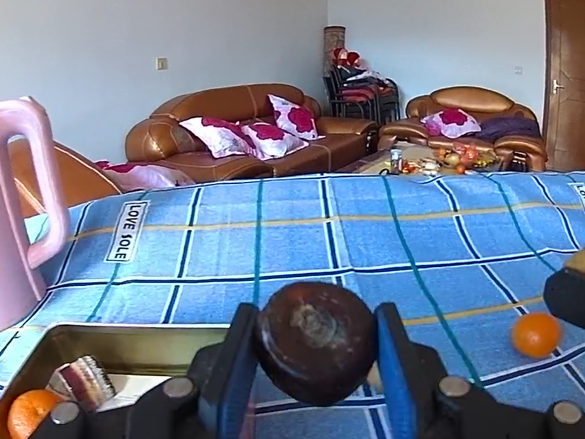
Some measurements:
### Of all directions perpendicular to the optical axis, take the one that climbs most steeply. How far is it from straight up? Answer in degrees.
23°

